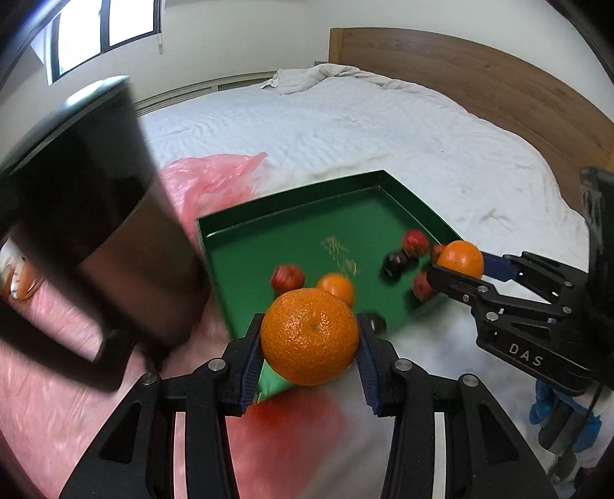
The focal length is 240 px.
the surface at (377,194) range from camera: 36.2 cm
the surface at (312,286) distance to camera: 24.5 cm
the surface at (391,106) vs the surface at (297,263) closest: the surface at (297,263)
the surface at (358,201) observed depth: 34.5 cm
